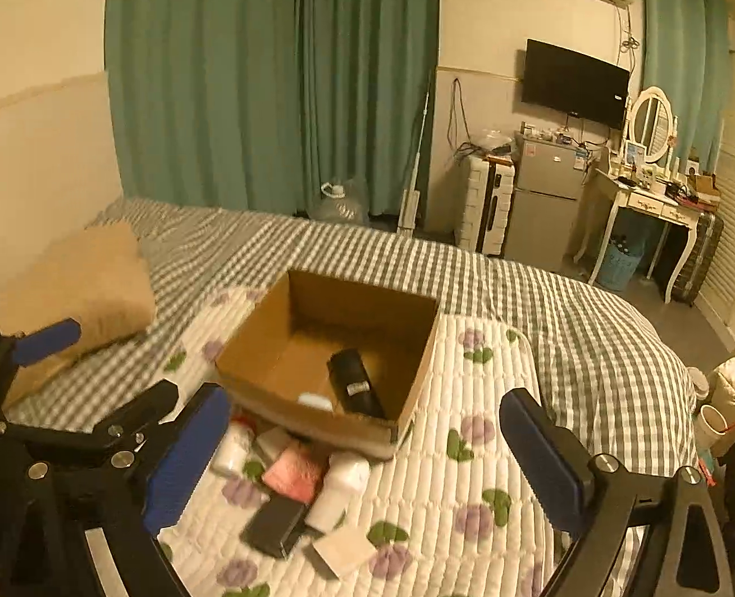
Prompt: The spot at x=148, y=319 and the spot at x=317, y=17: which one is nearer to the camera?
Response: the spot at x=148, y=319

Prompt: Which has more distance from the camera: the spot at x=195, y=22 or the spot at x=208, y=423?
Response: the spot at x=195, y=22

Prompt: What's the distance to the spot at x=365, y=538 from the camera position in cm?
Response: 29.1 centimetres

Prompt: Order the spot at x=92, y=356 and the spot at x=524, y=159 by distance to the camera: which is closest?
Response: the spot at x=92, y=356

Prompt: Estimate the real-world distance between the spot at x=92, y=356 and the spot at x=317, y=17. I need it in cm.
Response: 244.2 centimetres

